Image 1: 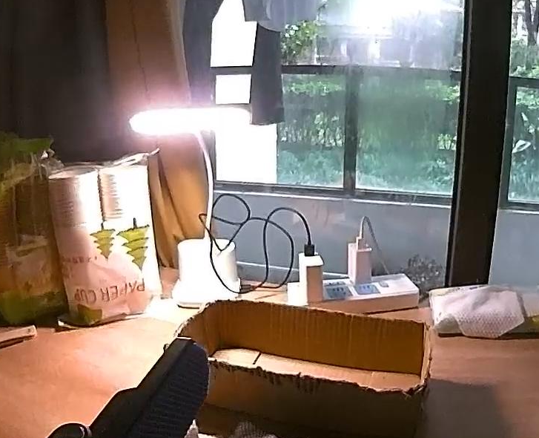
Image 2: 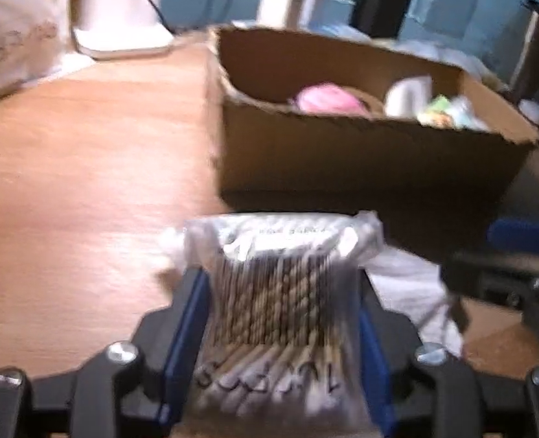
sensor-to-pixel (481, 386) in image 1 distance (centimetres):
44.9
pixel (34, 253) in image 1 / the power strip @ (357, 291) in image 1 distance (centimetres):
48.2
